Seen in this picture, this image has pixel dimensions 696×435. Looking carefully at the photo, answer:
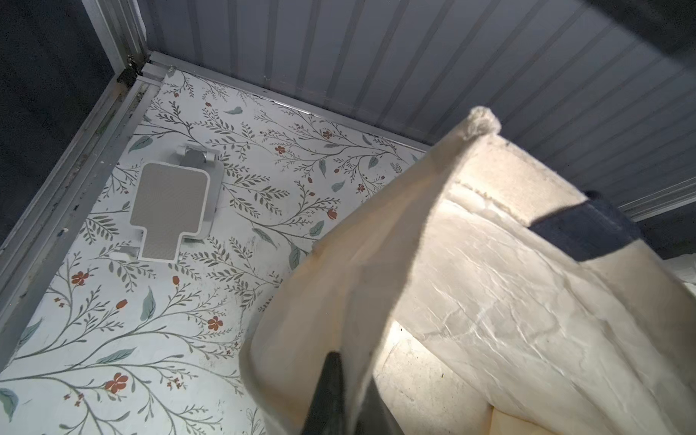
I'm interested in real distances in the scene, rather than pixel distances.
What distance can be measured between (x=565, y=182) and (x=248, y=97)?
451 millimetres

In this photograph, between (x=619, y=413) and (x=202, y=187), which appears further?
(x=202, y=187)

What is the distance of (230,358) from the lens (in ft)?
0.91

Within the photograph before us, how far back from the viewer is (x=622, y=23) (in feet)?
1.24

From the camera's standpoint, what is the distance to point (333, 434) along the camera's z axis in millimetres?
62

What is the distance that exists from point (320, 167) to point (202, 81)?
9.10 inches

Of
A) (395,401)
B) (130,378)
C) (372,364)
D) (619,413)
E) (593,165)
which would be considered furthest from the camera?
(593,165)

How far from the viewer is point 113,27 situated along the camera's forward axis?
36.0cm

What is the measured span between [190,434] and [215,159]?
11.92 inches

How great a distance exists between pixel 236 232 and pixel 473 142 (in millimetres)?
314

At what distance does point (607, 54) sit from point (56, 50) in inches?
30.69

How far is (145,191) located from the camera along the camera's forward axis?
258 millimetres

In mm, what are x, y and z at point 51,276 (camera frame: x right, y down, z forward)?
(-301, 56, 253)

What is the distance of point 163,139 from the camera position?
1.151 feet

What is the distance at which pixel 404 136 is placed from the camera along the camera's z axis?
56.9cm

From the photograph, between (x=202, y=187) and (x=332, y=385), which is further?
(x=202, y=187)

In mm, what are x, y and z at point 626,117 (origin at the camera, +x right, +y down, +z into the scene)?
(547, -185, 511)

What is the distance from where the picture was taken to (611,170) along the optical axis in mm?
645

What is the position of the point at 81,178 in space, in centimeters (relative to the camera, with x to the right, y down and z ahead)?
(-32.6, -4.5, 30.7)

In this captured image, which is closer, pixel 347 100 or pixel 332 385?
pixel 332 385

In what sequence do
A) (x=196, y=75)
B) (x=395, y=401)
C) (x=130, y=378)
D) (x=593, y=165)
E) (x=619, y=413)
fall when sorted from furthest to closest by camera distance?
(x=593, y=165) > (x=196, y=75) > (x=395, y=401) > (x=130, y=378) > (x=619, y=413)

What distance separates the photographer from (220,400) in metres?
0.26

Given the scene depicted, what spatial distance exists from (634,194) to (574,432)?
2.678 ft
